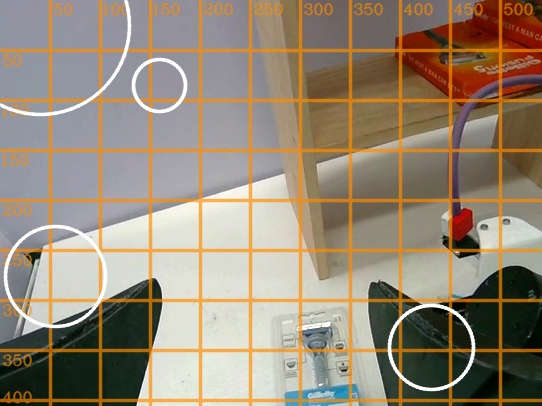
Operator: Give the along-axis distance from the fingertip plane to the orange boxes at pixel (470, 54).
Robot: Looking down the gripper's axis, the fingertips are behind the orange boxes at pixel (470, 54) by 38.0 cm.
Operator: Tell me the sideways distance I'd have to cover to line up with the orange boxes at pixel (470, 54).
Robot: To be in line with the orange boxes at pixel (470, 54), the fingertips should slide 22.4 cm right.
